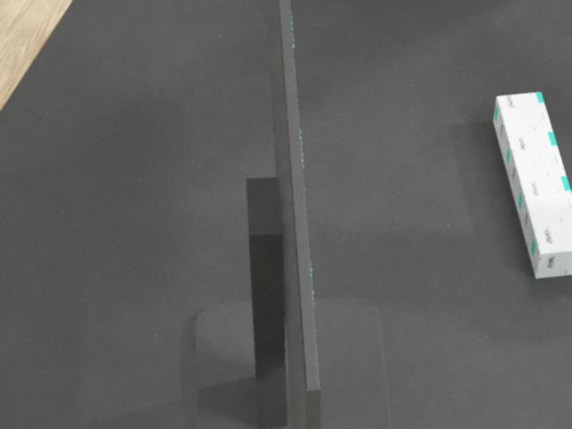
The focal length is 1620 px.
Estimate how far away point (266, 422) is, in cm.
139.6
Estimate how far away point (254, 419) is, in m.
1.409
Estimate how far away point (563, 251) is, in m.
1.484
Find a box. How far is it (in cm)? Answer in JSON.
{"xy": [536, 181], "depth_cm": 153.6}
